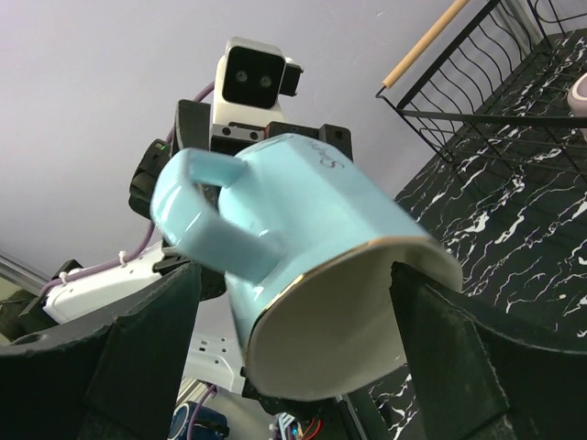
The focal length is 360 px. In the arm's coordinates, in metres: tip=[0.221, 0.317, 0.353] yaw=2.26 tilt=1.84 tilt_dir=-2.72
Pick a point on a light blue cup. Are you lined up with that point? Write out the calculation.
Light blue cup: pixel (306, 238)
Going straight down, the gripper lands at: (292, 270)
Gap right in the picture ~ 0.025 m
Gap up in the picture ~ -0.027 m (measured in the arm's xy plane; from this camera angle, the point appears above the landing spot)
Picture right, in the arm's axes = (cos(yaw), sin(yaw)) = (cos(2.26), sin(2.26)) = (-0.636, 0.772)
Picture up, in the arm's axes = (-sin(yaw), cos(yaw)) = (-0.772, -0.636)
Move = gap right * picture right + gap up * picture up = 0.025 * (-0.636, 0.772) + (-0.027) * (-0.772, -0.636) = (0.005, 0.036) m
Target = tip + move = (0.221, 0.317) + (0.005, 0.036) = (0.226, 0.353) m
Length of the move = sqrt(0.005**2 + 0.036**2) = 0.036 m
Lined up (within 0.02 m)? 0.036 >= 0.02, so no
